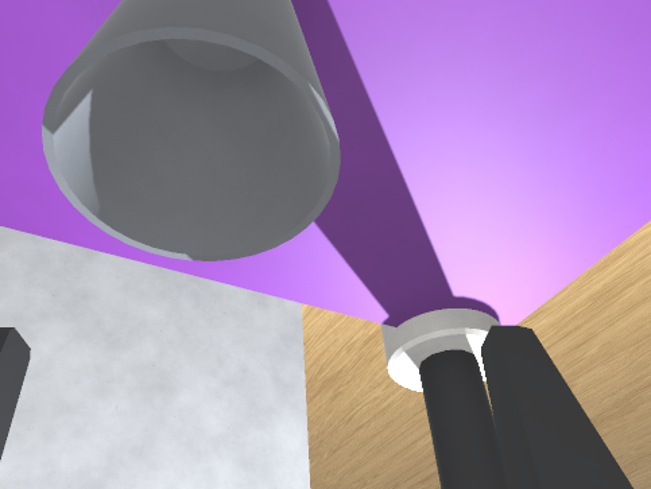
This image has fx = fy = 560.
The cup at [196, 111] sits 23.4 centimeters from the camera.
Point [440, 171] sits 31.2 centimeters from the camera.
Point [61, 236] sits 32.8 centimeters from the camera.
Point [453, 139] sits 29.6 centimeters from the camera.
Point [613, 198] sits 33.7 centimeters from the camera.
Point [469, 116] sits 28.6 centimeters from the camera.
